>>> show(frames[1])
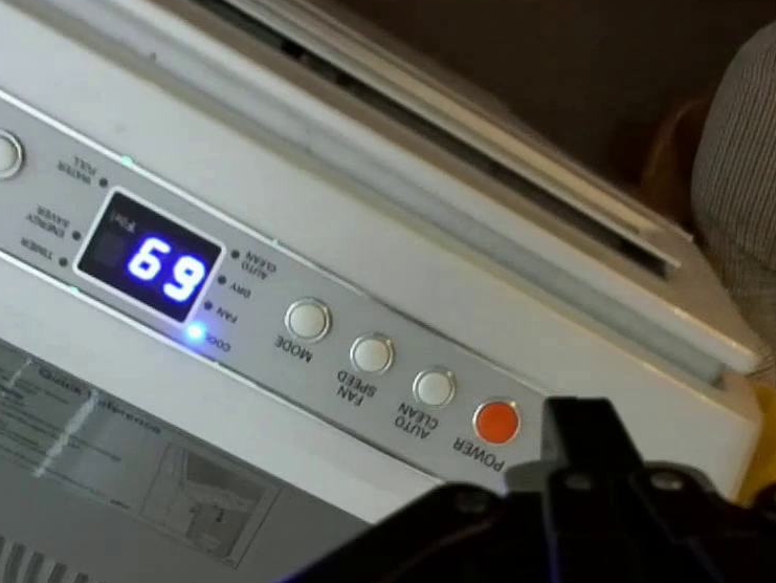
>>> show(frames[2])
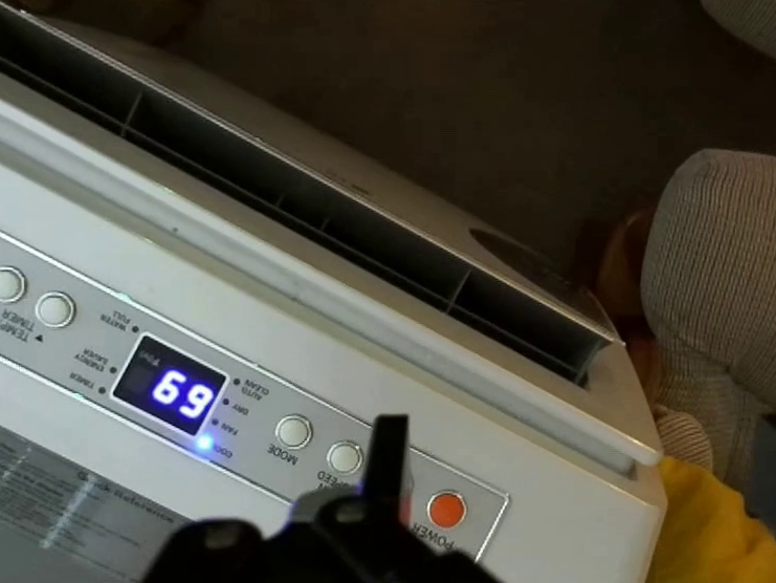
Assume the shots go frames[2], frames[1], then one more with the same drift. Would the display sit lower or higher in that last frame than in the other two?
Higher

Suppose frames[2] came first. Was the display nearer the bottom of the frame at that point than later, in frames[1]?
Yes

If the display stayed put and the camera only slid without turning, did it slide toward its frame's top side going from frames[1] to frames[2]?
Yes

